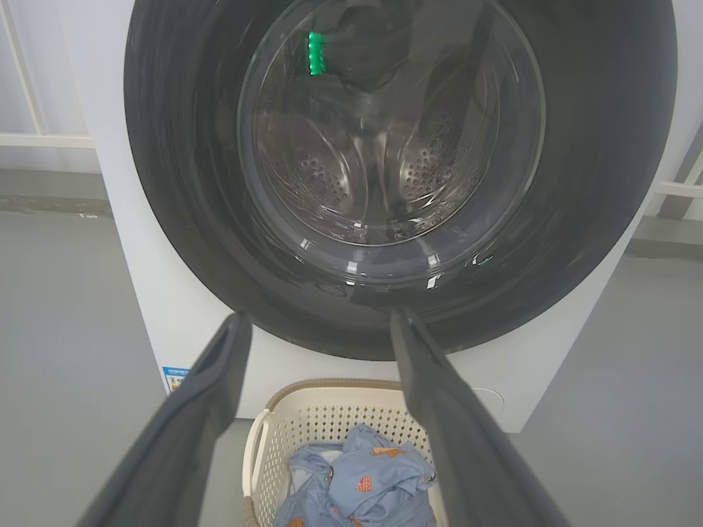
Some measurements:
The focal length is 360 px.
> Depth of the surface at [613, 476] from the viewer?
Looks like 56.3cm.
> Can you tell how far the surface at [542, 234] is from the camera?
36.2cm from the camera.
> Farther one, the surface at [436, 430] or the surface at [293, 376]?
The more distant is the surface at [293, 376].
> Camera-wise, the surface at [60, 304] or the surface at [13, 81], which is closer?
The surface at [60, 304] is in front.
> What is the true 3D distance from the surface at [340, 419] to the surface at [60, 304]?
About 67.6cm.
